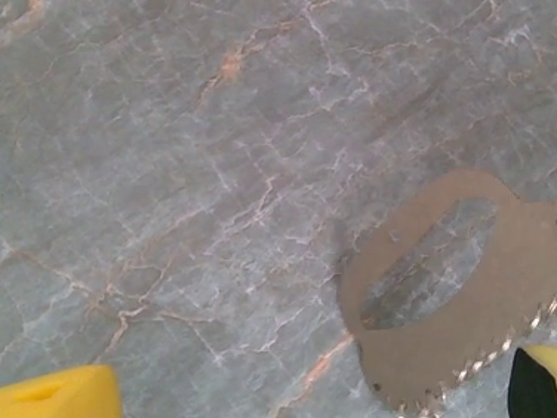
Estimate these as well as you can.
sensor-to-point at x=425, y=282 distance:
34.9 centimeters
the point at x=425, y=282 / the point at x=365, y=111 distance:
11.0 centimeters
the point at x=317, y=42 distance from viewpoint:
35.7 centimeters
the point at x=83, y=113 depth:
31.7 centimeters
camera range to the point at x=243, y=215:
32.9 centimeters
